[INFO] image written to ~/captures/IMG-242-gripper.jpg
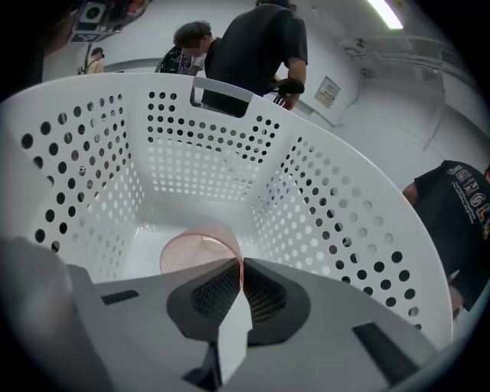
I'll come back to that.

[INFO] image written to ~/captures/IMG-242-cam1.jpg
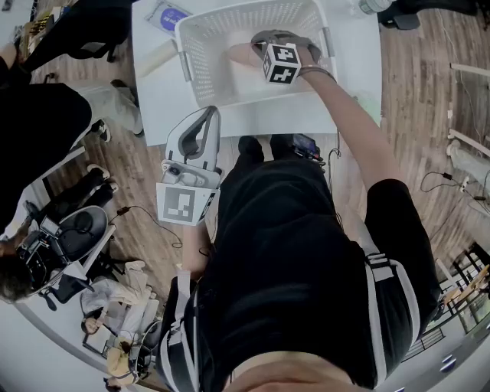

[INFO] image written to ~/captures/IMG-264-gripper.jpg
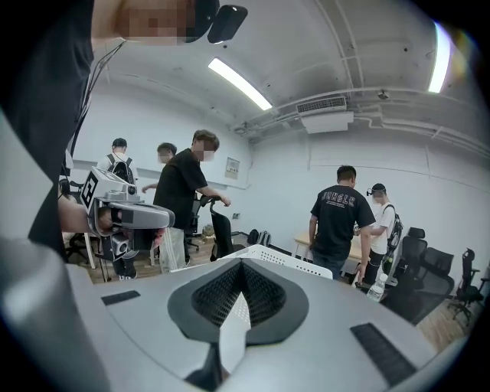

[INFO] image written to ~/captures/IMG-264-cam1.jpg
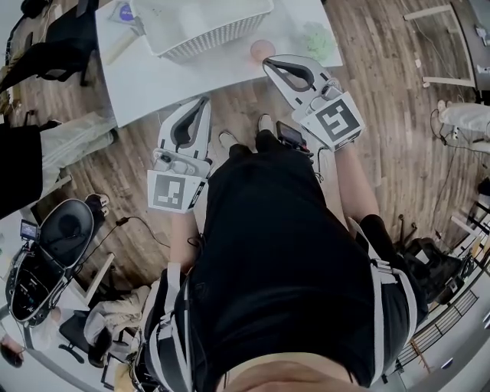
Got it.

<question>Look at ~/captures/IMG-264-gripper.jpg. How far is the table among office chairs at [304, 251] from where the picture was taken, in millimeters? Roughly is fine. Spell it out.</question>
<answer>two thousand four hundred forty-four millimetres</answer>
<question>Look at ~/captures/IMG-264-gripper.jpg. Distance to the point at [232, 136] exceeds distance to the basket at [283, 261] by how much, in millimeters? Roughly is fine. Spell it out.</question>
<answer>two thousand six hundred ninety-four millimetres</answer>
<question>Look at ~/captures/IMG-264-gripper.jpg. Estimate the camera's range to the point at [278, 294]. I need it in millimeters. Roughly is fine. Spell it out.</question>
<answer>sixty-three millimetres</answer>
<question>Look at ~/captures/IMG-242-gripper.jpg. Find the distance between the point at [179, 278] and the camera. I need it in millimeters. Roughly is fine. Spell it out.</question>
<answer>sixty-five millimetres</answer>
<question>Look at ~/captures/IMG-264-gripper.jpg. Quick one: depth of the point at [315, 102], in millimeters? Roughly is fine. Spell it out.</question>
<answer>one thousand five hundred twenty millimetres</answer>
